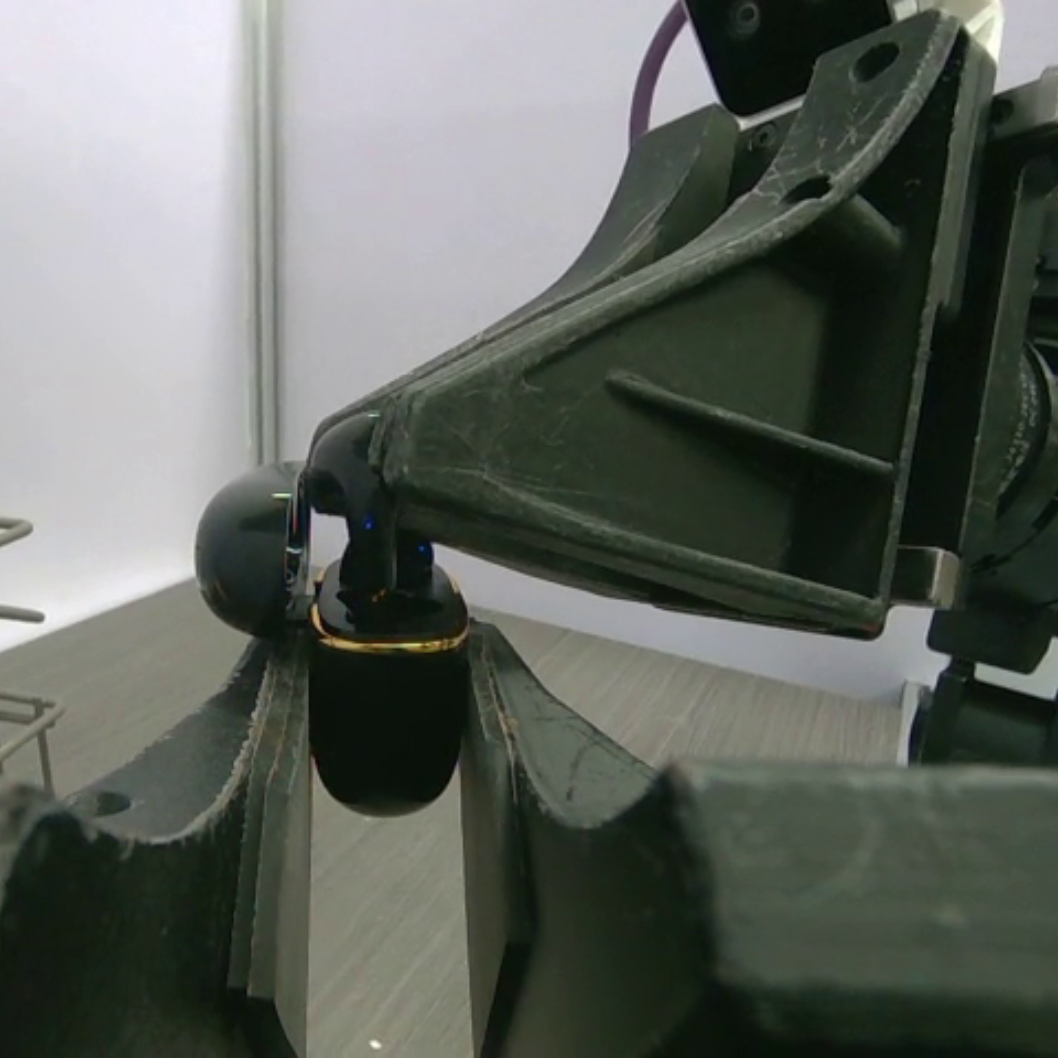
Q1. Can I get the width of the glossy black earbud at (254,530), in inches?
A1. I'd put it at 0.6 inches.

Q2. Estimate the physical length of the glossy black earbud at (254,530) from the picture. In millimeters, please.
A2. About 23 millimeters.

